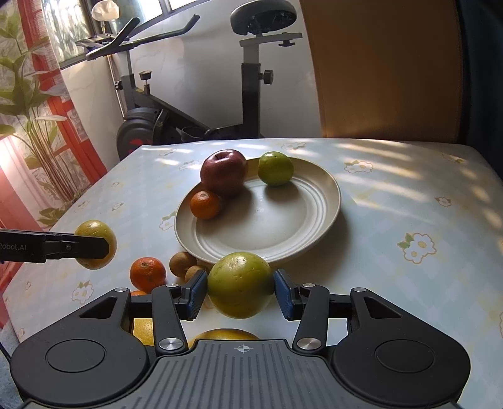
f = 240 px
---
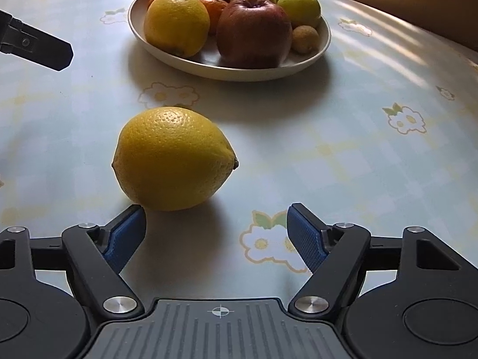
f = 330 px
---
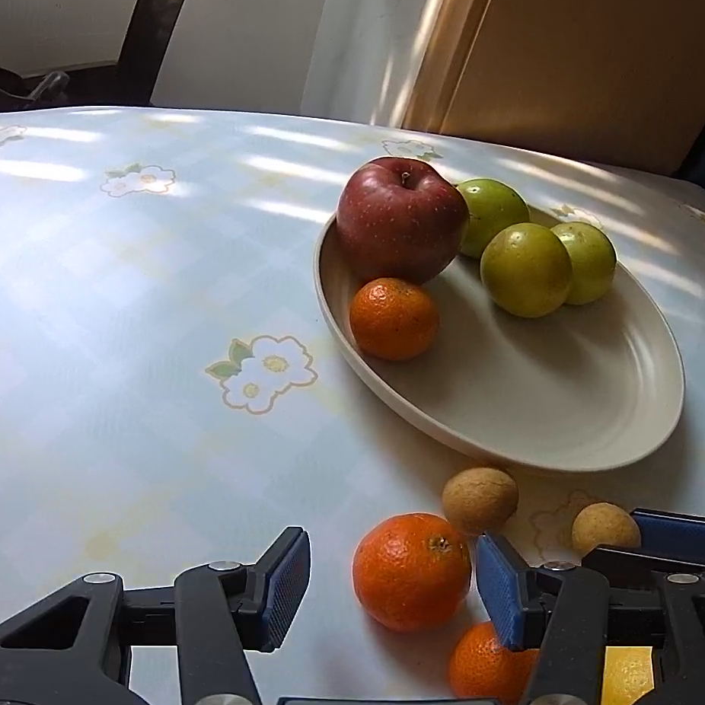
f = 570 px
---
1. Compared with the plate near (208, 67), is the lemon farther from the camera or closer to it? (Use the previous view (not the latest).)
closer
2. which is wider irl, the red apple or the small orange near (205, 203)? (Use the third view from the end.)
the red apple
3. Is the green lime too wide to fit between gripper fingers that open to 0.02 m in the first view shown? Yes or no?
yes
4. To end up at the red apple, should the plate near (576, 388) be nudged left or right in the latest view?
left
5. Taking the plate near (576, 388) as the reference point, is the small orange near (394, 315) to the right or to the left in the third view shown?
left
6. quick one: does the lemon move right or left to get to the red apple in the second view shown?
right
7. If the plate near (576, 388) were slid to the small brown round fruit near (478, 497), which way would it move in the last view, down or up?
down
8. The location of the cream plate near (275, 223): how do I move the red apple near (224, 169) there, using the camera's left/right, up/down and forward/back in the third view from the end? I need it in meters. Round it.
0.06 m to the right; 0.07 m down; 0.02 m back
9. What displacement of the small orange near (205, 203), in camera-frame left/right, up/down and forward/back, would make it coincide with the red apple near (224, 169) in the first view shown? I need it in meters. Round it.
0.02 m to the right; 0.04 m up; 0.00 m forward
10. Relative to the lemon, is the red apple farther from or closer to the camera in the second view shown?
farther
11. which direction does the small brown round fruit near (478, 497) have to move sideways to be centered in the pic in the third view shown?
left
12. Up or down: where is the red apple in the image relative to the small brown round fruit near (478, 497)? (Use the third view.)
up
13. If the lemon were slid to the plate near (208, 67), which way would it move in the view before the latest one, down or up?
up
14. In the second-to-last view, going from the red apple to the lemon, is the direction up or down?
down
